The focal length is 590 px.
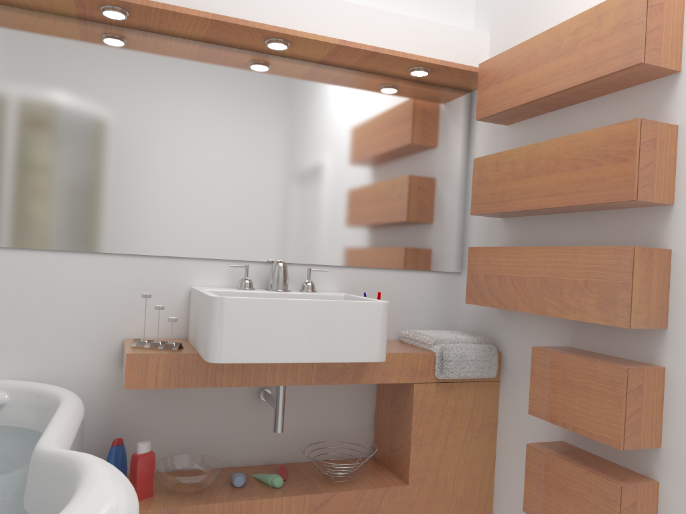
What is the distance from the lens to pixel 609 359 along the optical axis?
1.93 m

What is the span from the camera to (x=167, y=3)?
88.8 inches

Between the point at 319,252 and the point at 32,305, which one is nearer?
the point at 32,305

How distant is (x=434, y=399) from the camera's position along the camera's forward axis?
2.45 m

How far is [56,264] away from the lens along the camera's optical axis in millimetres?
2254

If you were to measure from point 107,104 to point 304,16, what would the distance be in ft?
2.85

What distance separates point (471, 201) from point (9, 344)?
191cm

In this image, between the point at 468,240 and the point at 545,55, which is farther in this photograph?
the point at 468,240

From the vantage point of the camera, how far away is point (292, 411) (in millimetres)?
2601

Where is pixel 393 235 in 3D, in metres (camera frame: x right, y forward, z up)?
(0.23, 2.76, 0.10)

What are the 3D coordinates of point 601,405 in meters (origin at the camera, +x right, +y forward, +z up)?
(0.80, 1.83, -0.46)

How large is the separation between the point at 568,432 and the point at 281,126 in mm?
1672

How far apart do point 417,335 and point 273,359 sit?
0.82 metres

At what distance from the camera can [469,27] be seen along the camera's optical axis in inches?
114

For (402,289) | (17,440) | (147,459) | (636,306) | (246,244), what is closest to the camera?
(636,306)

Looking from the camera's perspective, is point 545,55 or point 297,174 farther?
point 297,174

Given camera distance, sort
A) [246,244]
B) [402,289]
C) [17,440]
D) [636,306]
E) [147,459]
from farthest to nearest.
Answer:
[402,289] > [246,244] > [147,459] > [17,440] > [636,306]

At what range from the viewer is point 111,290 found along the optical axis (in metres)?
2.33

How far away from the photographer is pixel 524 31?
2545 millimetres

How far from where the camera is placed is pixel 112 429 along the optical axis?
2334 millimetres

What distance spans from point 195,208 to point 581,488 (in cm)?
174

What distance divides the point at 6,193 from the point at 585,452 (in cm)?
228

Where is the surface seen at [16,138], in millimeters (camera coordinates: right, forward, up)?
(-1205, 2192, 436)
